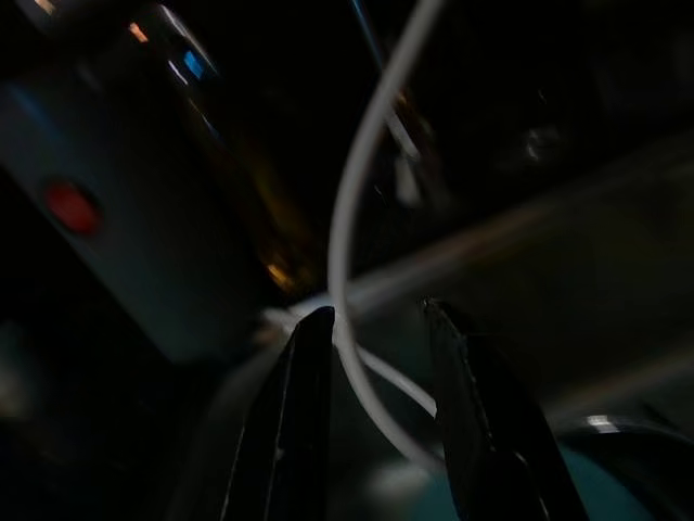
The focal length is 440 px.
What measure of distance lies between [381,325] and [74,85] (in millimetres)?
283

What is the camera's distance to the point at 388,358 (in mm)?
361

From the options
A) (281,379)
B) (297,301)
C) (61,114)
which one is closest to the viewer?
(281,379)

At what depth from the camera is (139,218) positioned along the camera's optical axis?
0.329 meters

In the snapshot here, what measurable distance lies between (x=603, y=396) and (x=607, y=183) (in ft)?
0.567

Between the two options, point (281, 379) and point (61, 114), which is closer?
point (281, 379)

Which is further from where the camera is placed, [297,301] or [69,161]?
[297,301]

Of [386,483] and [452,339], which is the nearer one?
[452,339]

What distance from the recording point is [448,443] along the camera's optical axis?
0.279 ft

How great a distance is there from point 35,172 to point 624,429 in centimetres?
47.9

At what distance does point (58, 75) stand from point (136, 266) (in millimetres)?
140

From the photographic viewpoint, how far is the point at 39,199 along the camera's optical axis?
313 mm

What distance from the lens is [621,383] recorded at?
35.4cm

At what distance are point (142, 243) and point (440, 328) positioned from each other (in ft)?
0.973

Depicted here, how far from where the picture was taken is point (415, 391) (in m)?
0.336

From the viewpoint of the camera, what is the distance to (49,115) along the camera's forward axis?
292mm

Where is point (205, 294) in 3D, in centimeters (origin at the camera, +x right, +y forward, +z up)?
(-11.6, 36.3, -3.4)

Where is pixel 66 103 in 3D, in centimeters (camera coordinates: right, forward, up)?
(-18.8, 29.5, 10.1)

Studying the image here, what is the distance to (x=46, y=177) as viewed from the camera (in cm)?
30.5

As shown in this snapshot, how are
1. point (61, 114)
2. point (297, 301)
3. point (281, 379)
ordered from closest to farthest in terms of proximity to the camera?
point (281, 379) → point (61, 114) → point (297, 301)

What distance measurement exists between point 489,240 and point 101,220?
0.300 m

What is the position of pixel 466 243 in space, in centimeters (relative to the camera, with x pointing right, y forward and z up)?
(10.1, 36.3, 0.8)

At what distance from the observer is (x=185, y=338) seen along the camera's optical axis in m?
0.367
